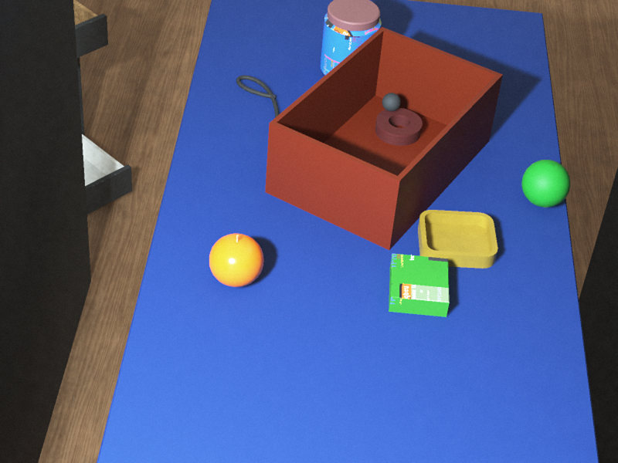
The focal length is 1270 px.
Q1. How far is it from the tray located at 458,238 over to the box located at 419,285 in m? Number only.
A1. 0.14

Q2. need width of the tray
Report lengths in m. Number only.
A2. 0.10

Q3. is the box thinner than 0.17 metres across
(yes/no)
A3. Yes.

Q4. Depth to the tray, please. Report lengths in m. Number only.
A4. 1.71

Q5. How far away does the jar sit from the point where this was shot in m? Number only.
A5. 1.90

